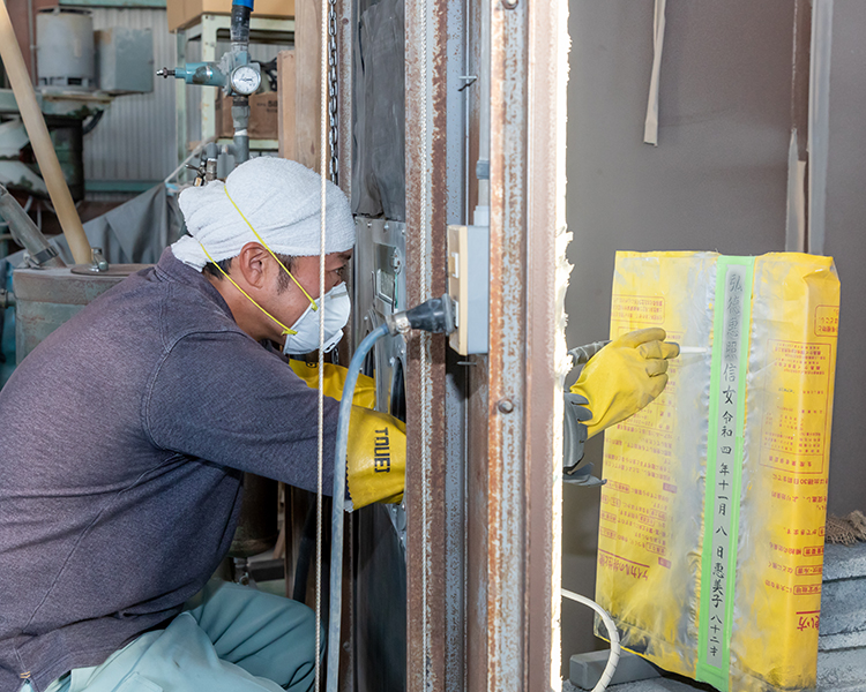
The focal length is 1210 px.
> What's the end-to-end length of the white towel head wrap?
0.24 m
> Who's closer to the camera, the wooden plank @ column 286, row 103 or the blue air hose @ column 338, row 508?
The blue air hose
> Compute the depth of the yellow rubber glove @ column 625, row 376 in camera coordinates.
1.65 m
